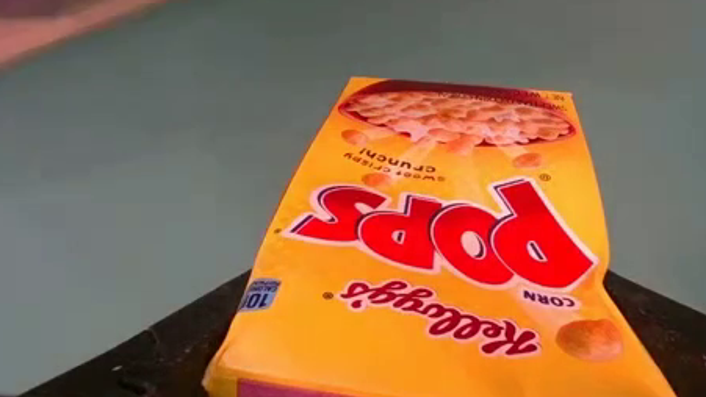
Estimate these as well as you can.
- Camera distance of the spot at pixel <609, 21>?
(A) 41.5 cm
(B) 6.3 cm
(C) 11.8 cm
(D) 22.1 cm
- (D) 22.1 cm
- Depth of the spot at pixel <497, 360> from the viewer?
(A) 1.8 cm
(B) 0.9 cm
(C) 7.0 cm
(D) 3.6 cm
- (C) 7.0 cm
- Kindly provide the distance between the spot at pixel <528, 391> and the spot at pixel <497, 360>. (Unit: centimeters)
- 0.6 cm
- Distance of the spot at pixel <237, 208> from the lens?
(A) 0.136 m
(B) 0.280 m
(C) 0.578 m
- (B) 0.280 m
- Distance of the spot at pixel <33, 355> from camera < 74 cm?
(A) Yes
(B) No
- (A) Yes
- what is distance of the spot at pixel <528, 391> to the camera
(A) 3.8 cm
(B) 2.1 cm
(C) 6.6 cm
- (C) 6.6 cm
